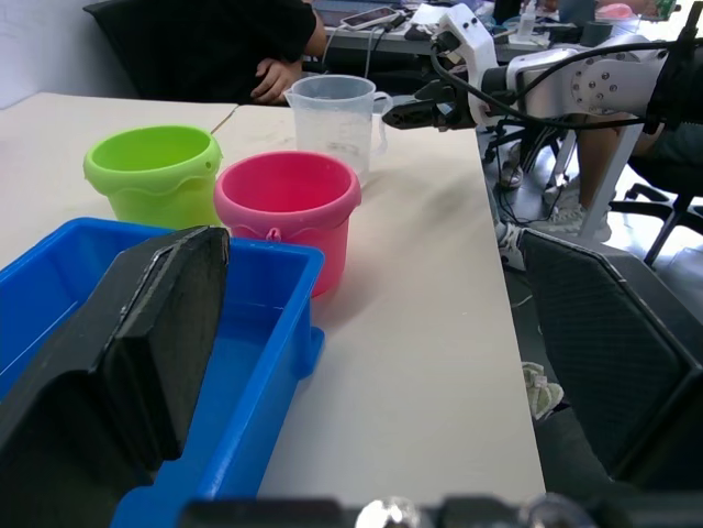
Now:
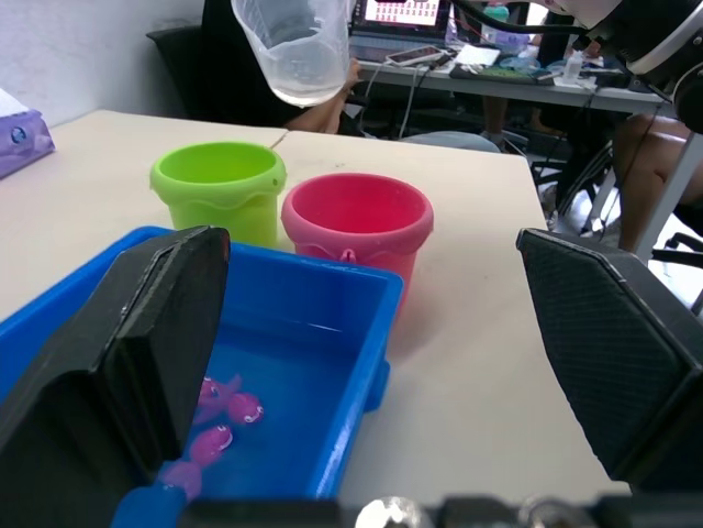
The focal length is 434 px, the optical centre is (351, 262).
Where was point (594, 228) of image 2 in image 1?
[558, 183]
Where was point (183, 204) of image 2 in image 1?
[117, 192]
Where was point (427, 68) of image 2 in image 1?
[383, 31]
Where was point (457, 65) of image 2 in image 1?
[413, 26]
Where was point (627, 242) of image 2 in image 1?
[586, 196]
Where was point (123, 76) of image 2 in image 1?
[62, 55]
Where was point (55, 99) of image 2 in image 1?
out of view
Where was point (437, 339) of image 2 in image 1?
[372, 307]
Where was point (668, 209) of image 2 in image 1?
[623, 162]
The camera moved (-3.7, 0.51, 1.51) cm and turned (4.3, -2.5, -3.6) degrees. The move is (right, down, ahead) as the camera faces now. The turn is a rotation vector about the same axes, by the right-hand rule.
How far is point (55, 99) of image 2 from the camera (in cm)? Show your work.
Same point in image 1: out of view, so can't triangulate
Estimated depth ≈ 70.9 cm
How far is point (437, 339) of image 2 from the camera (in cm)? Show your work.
Same point in image 1: (372, 307)
Lens distortion: small
Corrected for the turn = (372, 307) rotated by (-4.3, 2.5, 3.6) degrees = (387, 342)
Disparity in x = 387 − 437 = -50 px
Pixels from centre = 387 − 351 = 36 px
Depth = (focal length × move right − pixels from centre × move ahead) ÷ disparity = (434 × (-3.7) − 36 × 1.51) ÷ (-50) = (-1605.8 − 54.36) ÷ (-50) = -1660.16 ÷ (-50) = 33.2 cm
